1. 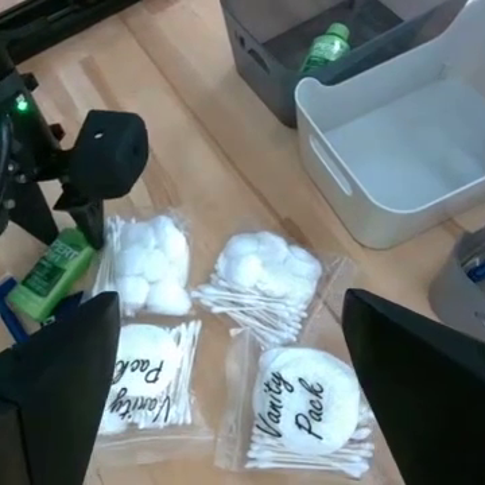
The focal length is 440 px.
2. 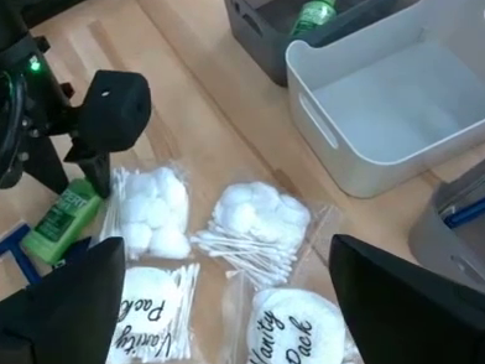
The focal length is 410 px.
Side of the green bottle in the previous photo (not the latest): left.
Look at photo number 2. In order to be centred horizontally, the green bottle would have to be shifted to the right.
